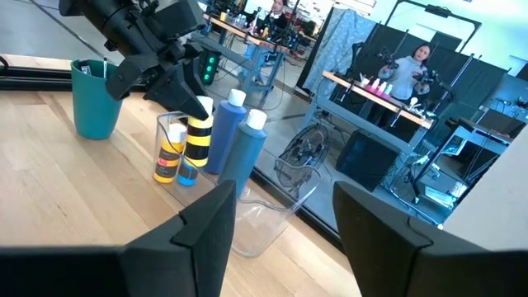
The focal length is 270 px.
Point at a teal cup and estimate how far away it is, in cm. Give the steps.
Pixel: (96, 108)
Opposite edges: (95, 60), (98, 138)
Size in the image = √((98 - 95)² + (138 - 60)²) = 78 px
True size ≈ 13.7 cm
Distance = focal length · true size / size in the image = 270 · 13.7 / 78 = 47.4 cm
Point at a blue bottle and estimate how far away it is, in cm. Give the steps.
Pixel: (250, 134)
Opposite edges: (231, 147), (256, 157)
Size in the image = √((256 - 231)² + (157 - 147)²) = 27 px
True size ≈ 4.1 cm
Distance = focal length · true size / size in the image = 270 · 4.1 / 27 = 41.0 cm
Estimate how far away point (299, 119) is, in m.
3.884
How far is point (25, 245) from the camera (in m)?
0.284
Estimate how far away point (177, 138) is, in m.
0.415
